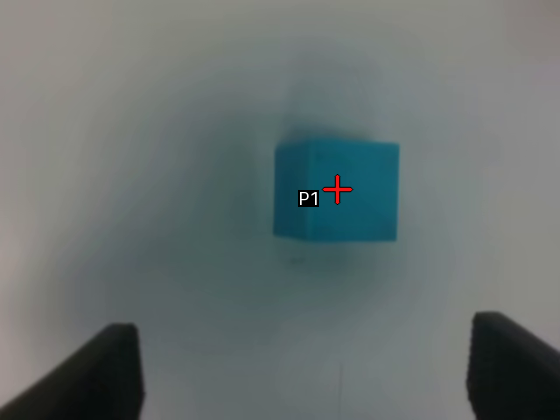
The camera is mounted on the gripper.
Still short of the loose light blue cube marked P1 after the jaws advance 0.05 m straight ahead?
yes
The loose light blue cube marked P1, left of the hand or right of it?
right
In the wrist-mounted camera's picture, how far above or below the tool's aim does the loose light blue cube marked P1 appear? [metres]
up by 0.008 m
